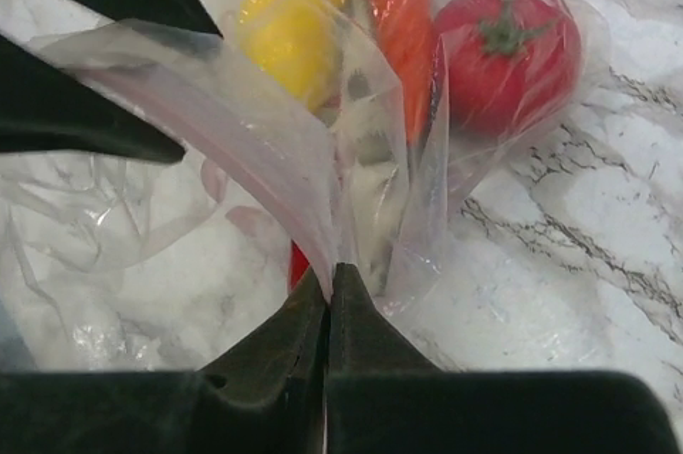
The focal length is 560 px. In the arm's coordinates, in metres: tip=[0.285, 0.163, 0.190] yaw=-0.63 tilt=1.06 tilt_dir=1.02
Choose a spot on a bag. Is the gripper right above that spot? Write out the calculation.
Bag: pixel (384, 61)
Where the gripper would land: (390, 293)
Offset right in the image ≈ 0.006 m
Offset up in the image ≈ 0.104 m
Image right, in the arm's axes = (cos(yaw), sin(yaw)) = (cos(-0.63), sin(-0.63)) = (0.808, -0.589)
Image up, in the arm's axes = (-sin(yaw), cos(yaw)) = (0.589, 0.808)
Move = offset right · image right + offset up · image up = 0.006 · (0.808, -0.589) + 0.104 · (0.589, 0.808) = (0.066, 0.080) m
Target = tip + move = (0.285, 0.163) + (0.066, 0.080) = (0.351, 0.243) m
Length of the move = √(0.066² + 0.080²) = 0.104 m
Lined up (within 0.02 m)? 0.104 ≥ 0.02, so no
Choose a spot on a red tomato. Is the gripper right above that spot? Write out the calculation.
Red tomato: pixel (513, 47)
Where the gripper would land: (390, 293)
Offset right in the image ≈ 0.066 m
Offset up in the image ≈ 0.109 m
Image right, in the arm's axes = (cos(yaw), sin(yaw)) = (cos(-0.63), sin(-0.63)) = (0.808, -0.589)
Image up, in the arm's axes = (-sin(yaw), cos(yaw)) = (0.589, 0.808)
Move = offset right · image right + offset up · image up = 0.066 · (0.808, -0.589) + 0.109 · (0.589, 0.808) = (0.118, 0.049) m
Target = tip + move = (0.285, 0.163) + (0.118, 0.049) = (0.403, 0.212) m
Length of the move = √(0.118² + 0.049²) = 0.128 m
Lined up (within 0.02 m)? 0.128 ≥ 0.02, so no
